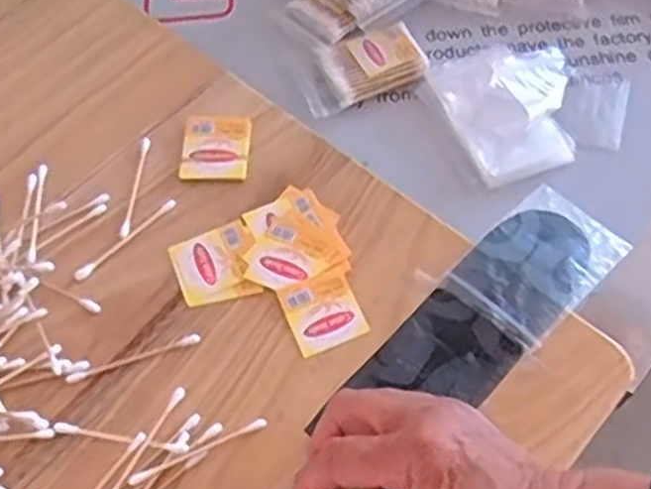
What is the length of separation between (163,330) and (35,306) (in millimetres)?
72

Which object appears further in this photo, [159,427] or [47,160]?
[47,160]

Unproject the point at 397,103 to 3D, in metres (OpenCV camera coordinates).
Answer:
(0.054, -0.104, 0.582)

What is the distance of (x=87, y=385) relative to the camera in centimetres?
42.0

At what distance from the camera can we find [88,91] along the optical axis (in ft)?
1.71

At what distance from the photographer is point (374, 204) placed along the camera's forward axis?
470 millimetres

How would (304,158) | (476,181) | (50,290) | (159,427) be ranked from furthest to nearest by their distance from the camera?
(476,181) > (304,158) > (50,290) > (159,427)

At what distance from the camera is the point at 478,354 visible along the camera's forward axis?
421 millimetres

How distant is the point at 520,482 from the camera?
335 mm

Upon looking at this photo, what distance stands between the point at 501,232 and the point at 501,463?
0.16 metres

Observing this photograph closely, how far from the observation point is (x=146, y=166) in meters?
0.49

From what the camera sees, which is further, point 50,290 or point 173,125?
point 173,125

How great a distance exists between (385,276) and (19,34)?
1.002 ft

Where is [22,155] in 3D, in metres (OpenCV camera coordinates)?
(-0.188, -0.055, 0.496)

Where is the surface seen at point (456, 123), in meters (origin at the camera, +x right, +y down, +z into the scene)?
(0.093, -0.085, 0.555)

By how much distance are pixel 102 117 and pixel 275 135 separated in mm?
114

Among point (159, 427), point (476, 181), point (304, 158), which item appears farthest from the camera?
point (476, 181)

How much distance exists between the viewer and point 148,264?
0.46 m

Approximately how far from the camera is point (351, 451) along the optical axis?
34.9cm

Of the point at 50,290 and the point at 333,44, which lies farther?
the point at 333,44

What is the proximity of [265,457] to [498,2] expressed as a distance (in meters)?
0.40

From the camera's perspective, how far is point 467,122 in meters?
0.55

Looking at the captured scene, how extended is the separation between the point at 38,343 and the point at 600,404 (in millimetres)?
300
